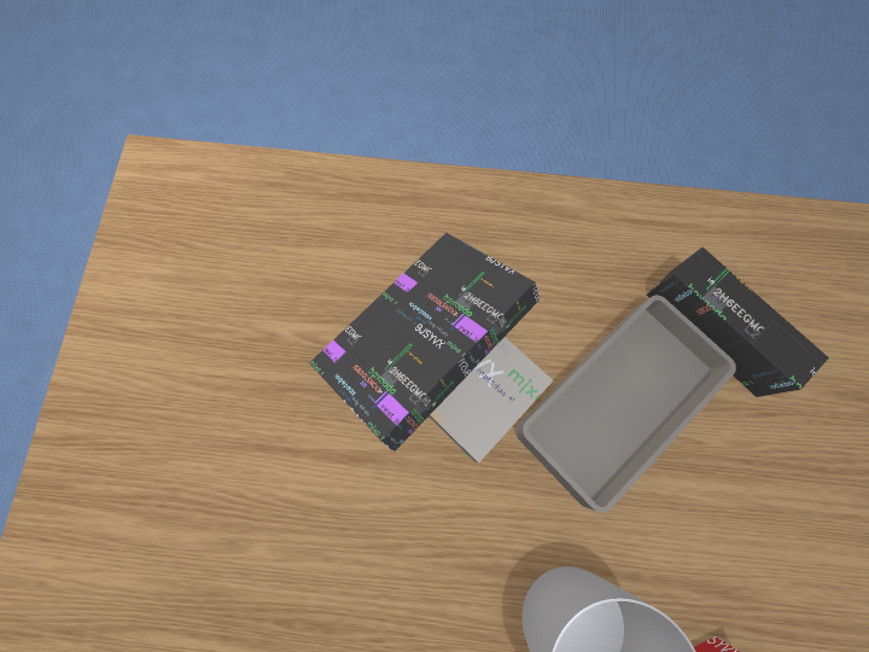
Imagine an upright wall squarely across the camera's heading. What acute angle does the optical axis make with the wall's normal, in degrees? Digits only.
75
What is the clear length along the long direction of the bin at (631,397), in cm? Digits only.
13.8
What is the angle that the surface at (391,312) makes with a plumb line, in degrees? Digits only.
63
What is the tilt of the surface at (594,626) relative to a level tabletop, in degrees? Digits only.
0
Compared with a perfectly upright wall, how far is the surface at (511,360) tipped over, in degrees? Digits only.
90
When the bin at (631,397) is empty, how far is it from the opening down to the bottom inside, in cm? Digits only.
2.4
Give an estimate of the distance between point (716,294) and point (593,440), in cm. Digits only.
13.2
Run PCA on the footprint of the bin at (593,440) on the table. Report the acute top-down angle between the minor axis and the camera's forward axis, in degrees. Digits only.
43
